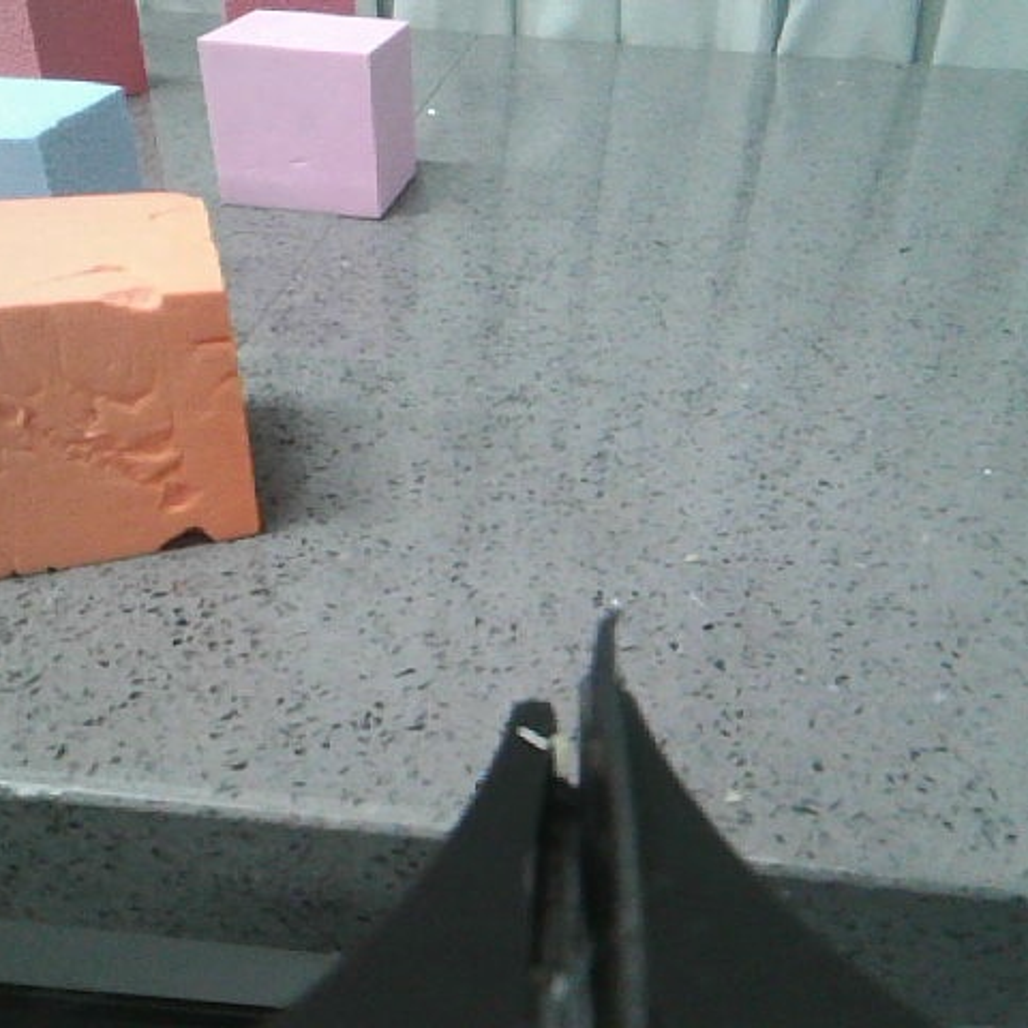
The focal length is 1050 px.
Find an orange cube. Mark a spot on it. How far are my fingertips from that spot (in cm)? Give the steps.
Where the fingertips would meet: pixel (583, 778), depth ≈ 11.7 cm
Orange cube: pixel (67, 380), depth ≈ 20.4 cm
Forward = object depth - fingertip depth = 20.4 - 11.7 = 8.7 cm
Right of the fingertips ≈ -9.7 cm
Down from the fingertips ≈ -5.3 cm
Total distance = √(forward² + right² + down²) = √(8.7² + (-9.7)² + (-5.3)²) = 14.1 cm
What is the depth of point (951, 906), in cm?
17.2
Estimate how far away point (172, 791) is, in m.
0.178
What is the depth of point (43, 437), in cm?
20.8
